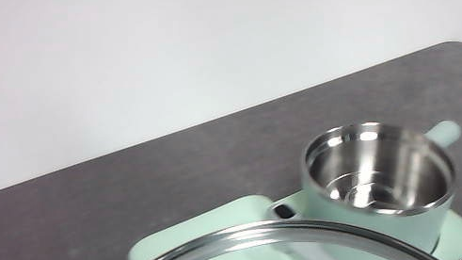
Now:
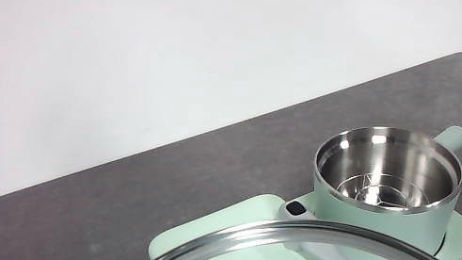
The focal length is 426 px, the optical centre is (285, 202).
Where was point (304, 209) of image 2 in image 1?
[292, 212]
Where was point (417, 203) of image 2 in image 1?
[410, 203]
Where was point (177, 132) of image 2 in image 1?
[159, 128]
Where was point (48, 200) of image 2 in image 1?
[24, 202]
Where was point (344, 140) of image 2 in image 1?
[333, 138]
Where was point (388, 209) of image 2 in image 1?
[381, 212]
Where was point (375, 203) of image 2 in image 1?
[367, 202]
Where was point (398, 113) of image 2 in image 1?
[386, 106]
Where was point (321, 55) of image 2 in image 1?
[307, 46]
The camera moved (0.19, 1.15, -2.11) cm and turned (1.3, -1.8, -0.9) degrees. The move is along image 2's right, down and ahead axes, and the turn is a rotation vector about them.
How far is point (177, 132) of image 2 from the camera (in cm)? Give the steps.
Match in image 1: (159, 128)
Lens distortion: small
Without the rotation = (159, 128) rotated by (-1.3, 1.8, 0.9) degrees = (175, 137)
Shift in y = 137 - 132 = 5 px, too small to triangulate
Depth by eye ≈ 77.7 cm
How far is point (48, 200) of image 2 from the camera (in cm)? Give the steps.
Match in image 1: (24, 202)
Lens distortion: small
Without the rotation = (24, 202) rotated by (-1.3, 1.8, 0.9) degrees = (42, 208)
Shift in y = 208 - 200 = 8 px, too small to triangulate
Depth by eye ≈ 65.8 cm
